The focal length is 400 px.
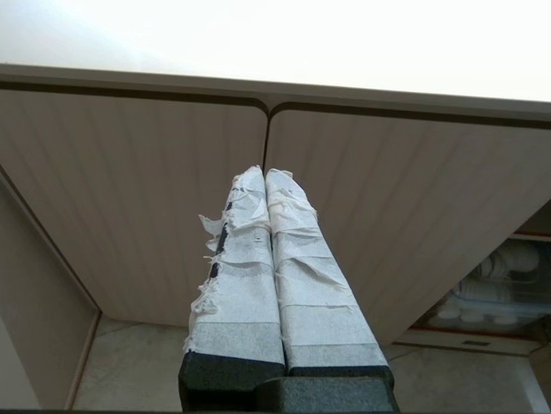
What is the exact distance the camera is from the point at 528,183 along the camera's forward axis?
582mm

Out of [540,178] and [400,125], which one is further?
[540,178]

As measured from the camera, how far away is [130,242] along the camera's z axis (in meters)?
0.77

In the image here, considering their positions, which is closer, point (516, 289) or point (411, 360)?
point (516, 289)

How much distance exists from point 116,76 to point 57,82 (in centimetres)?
8.6

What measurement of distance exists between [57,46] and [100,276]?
59.5cm

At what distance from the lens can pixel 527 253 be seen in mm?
1139

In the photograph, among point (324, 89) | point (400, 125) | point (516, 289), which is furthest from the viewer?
point (516, 289)

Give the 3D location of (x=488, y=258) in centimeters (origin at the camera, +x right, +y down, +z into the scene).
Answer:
(54.2, 13.2, 109.8)

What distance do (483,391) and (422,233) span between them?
0.78 meters

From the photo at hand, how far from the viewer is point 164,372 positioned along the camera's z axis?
3.663 ft

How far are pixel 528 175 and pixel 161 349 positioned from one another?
1.00 metres

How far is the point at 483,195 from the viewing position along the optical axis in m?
0.61

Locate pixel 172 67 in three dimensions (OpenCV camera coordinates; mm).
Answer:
(-121, -162, 453)

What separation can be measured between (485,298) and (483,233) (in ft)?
1.51

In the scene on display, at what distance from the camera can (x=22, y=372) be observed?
31.16 inches

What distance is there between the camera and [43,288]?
2.763 feet

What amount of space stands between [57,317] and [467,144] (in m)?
0.93

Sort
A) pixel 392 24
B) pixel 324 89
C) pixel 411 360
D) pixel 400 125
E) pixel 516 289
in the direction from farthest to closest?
pixel 411 360
pixel 516 289
pixel 392 24
pixel 400 125
pixel 324 89

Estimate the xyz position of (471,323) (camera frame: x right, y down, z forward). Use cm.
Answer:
(53.1, 31.7, 116.4)

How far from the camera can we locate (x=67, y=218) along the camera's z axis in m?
0.70

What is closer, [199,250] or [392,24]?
[392,24]

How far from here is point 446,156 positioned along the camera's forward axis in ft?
1.79
